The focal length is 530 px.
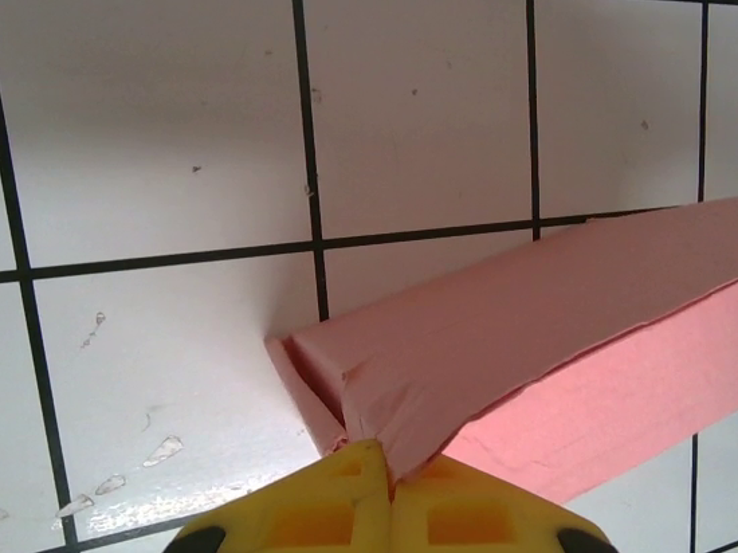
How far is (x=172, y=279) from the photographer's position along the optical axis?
0.191 metres

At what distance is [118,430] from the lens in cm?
19.1

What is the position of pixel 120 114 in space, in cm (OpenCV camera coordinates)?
(-8.4, -5.5, 17.9)

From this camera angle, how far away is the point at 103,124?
17.8cm

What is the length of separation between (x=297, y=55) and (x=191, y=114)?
1.75 inches

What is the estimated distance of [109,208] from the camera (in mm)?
182

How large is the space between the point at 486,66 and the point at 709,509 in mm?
273

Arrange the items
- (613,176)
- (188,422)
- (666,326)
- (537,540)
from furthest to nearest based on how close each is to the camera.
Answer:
1. (613,176)
2. (188,422)
3. (666,326)
4. (537,540)

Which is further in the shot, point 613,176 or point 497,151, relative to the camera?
point 613,176

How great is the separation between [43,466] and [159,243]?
0.286ft

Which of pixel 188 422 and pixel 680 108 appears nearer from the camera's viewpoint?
pixel 188 422

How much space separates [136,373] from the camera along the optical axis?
19.1cm

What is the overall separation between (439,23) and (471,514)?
19.3cm

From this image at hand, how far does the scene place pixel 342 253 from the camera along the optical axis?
0.210 m

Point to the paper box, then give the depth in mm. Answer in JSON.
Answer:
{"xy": [556, 341], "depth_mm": 128}

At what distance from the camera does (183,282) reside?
0.631ft

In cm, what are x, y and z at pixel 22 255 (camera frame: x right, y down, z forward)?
(-11.4, -0.7, 17.6)

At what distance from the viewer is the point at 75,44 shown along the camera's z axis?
173mm
